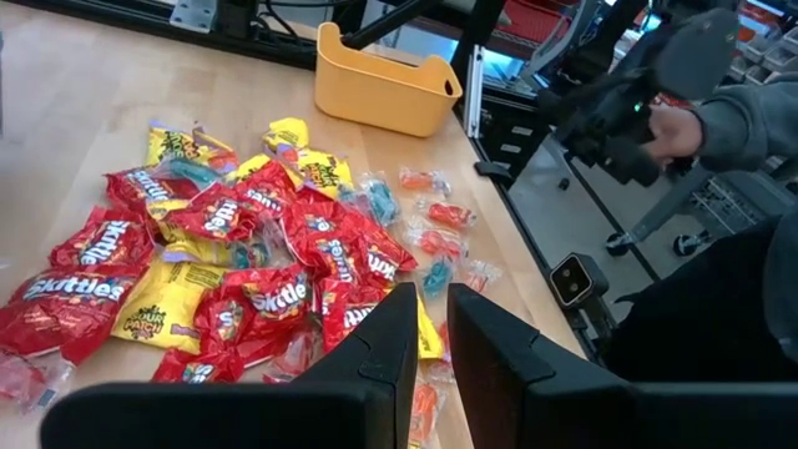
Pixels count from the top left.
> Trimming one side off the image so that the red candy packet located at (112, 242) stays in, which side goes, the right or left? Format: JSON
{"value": "right"}
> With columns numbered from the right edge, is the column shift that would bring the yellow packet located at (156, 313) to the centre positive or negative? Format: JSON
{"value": "negative"}
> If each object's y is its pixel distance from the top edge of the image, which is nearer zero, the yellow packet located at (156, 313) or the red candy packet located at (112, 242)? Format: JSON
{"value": "the red candy packet"}
